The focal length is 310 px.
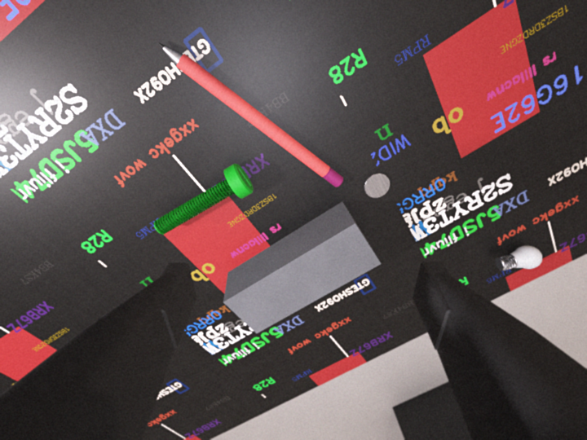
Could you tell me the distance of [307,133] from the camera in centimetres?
20.9

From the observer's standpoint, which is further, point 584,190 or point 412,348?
point 412,348

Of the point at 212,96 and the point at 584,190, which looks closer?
the point at 212,96

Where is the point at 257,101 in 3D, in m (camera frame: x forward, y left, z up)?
(0.196, 0.023, 0.076)

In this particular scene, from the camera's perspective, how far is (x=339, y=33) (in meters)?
0.183

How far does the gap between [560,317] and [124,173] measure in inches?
65.06

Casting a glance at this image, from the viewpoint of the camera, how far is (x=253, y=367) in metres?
0.312

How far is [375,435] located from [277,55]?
183.5 centimetres

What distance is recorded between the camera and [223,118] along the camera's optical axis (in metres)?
0.199

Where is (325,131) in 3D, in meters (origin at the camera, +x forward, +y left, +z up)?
(0.209, -0.022, 0.061)

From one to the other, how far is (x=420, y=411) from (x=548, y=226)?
1413 mm

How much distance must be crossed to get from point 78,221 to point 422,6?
0.880 feet

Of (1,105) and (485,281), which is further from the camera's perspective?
(485,281)

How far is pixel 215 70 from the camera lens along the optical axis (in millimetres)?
186

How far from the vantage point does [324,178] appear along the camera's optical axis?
0.225 metres

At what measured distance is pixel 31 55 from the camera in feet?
0.571

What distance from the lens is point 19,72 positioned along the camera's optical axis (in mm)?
177
